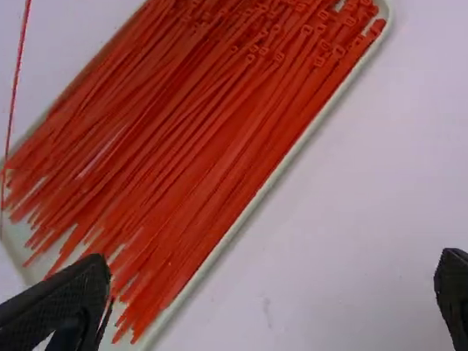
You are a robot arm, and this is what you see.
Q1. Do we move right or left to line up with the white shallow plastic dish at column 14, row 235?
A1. Looks like left.

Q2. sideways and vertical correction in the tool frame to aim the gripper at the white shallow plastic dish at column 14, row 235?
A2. You'd move 24.5 centimeters left and 14.4 centimeters down.

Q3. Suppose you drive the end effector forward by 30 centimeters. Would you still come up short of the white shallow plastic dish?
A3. No.

